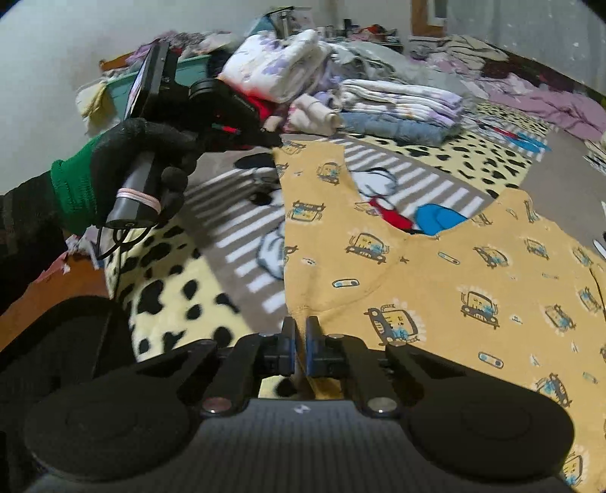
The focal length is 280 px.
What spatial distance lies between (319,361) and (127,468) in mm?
68

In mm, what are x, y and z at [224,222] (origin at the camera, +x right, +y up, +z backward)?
(-83, 36, -302)

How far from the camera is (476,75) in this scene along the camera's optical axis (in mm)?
922

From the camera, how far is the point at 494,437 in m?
0.038

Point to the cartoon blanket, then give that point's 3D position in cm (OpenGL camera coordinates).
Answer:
[197,266], at (-9.7, -1.0, -25.7)

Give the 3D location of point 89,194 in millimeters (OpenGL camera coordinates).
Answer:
(-185, 54, -193)

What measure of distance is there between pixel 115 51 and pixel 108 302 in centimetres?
165.0

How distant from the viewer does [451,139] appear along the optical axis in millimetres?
455

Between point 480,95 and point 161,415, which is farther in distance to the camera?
point 480,95

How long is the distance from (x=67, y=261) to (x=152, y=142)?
1.557 meters

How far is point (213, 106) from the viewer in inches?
9.25

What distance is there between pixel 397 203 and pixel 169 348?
271mm

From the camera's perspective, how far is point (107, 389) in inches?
2.01

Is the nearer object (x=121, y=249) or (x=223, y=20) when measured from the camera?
(x=121, y=249)

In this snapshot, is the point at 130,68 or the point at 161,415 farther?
the point at 130,68

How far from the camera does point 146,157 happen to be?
19.9 cm

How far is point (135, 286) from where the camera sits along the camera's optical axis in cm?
25.3

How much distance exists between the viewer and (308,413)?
5.5cm
